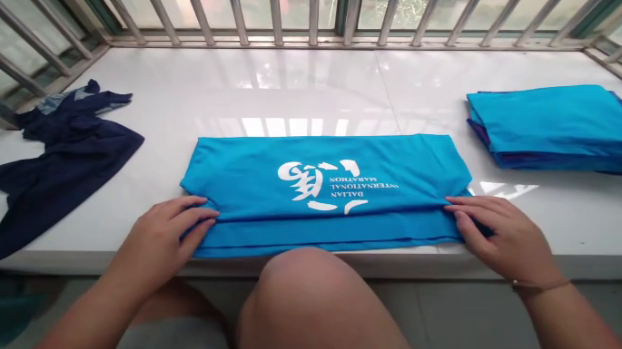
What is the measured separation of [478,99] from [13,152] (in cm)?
95.3

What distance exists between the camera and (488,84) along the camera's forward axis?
0.813 metres

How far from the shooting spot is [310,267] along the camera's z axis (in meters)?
0.374

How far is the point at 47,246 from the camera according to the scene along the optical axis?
1.530 feet

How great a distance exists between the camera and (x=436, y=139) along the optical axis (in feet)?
1.793

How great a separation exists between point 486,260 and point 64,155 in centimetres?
70.1

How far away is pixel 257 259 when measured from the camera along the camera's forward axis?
452 mm

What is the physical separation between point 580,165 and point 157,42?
1052 mm

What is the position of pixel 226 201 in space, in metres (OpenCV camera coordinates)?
(-0.136, 0.050, 0.483)

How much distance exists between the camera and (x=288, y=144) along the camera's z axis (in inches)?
20.98

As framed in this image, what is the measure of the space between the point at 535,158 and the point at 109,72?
1117mm

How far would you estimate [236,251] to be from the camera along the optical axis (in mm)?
453

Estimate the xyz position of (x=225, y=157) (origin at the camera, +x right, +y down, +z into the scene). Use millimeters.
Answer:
(-156, -45, 525)

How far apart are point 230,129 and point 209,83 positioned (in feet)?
1.361

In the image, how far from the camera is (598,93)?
52.1cm

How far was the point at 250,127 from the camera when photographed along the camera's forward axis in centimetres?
126.0

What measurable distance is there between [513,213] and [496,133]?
18.2cm

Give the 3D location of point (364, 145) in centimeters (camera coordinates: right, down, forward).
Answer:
(10.3, -7.7, 54.1)
